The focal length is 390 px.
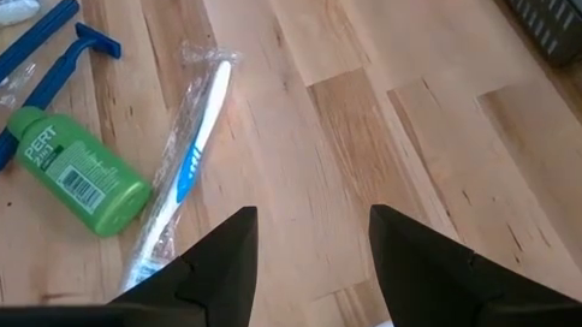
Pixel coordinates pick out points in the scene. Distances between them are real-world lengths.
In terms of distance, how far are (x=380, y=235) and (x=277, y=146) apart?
0.140m

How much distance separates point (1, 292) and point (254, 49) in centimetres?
20.8

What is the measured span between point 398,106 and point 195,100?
125 mm

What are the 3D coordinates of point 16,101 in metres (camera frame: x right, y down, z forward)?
(-0.187, -0.042, 0.257)

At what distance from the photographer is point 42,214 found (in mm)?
230

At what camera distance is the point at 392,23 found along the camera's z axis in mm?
252

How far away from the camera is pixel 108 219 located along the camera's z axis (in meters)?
0.204

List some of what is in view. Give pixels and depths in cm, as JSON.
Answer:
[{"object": "wrapped toothbrush", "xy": [179, 159], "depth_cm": 22.6}, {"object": "green bottle", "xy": [82, 174], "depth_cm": 20.9}]

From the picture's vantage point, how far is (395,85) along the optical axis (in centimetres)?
23.7

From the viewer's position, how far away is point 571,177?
0.208m

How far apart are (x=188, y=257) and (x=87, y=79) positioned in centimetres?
23.6

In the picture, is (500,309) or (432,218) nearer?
(500,309)

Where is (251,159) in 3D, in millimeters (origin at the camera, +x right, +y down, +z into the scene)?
(-23, -3, 229)

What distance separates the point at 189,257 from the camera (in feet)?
0.239

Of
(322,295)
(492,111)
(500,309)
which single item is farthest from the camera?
(492,111)

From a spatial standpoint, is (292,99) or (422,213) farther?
(292,99)

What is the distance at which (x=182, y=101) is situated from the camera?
0.247 meters

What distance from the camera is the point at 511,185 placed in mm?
210
